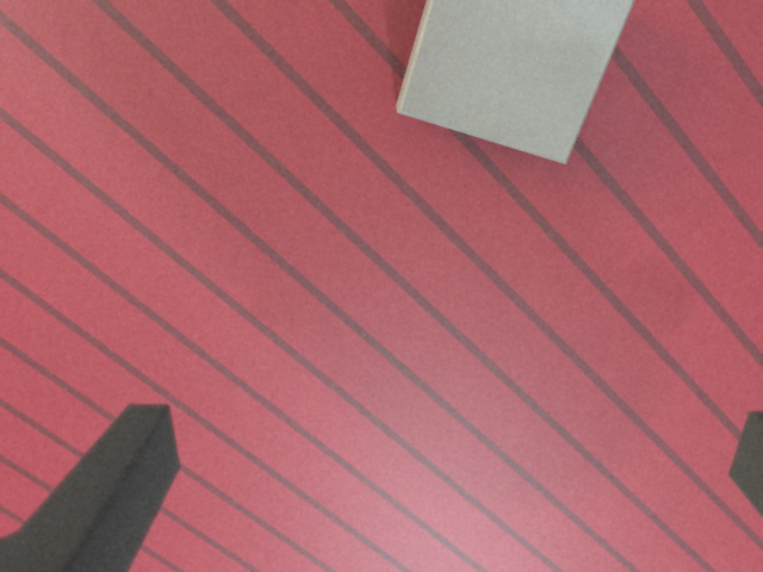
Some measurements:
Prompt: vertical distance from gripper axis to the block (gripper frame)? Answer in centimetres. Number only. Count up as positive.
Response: 4.6

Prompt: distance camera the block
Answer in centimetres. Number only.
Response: 15.5

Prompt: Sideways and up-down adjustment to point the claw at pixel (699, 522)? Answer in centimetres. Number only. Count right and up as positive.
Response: (13.3, -14.8)

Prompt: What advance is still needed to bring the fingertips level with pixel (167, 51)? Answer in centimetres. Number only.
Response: 12.7

